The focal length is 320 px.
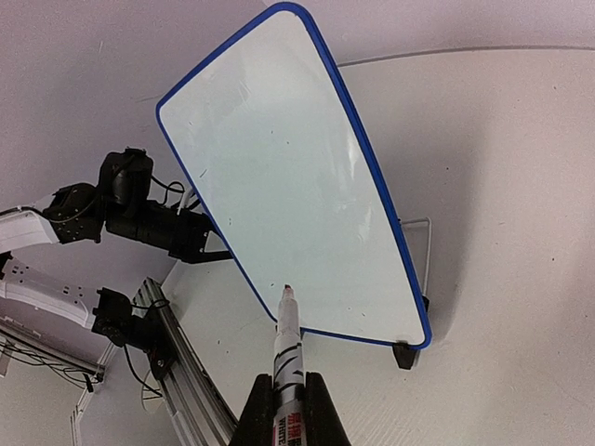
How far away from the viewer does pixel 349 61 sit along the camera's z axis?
29.80 inches

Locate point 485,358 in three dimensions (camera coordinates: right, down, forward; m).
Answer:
(0.178, 0.122, 0.237)

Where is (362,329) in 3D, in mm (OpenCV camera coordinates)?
(71, 105, 302)

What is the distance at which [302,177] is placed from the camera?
238 millimetres

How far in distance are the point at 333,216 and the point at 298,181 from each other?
37 millimetres

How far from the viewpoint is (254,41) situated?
0.629 ft

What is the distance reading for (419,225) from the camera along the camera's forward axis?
365 millimetres

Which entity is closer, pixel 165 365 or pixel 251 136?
pixel 251 136

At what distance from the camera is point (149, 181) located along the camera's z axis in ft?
1.31

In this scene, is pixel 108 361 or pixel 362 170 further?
pixel 108 361

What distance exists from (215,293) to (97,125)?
1.485 ft

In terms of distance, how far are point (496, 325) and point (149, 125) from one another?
74.1 cm

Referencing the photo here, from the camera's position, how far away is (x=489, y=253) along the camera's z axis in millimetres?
287

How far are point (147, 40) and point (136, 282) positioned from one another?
584 millimetres

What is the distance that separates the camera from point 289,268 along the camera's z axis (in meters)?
0.32

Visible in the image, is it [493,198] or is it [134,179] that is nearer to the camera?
[493,198]

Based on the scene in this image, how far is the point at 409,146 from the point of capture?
44.4 centimetres

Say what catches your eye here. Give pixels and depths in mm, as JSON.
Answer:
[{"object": "marker", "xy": [286, 358], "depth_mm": 97}]
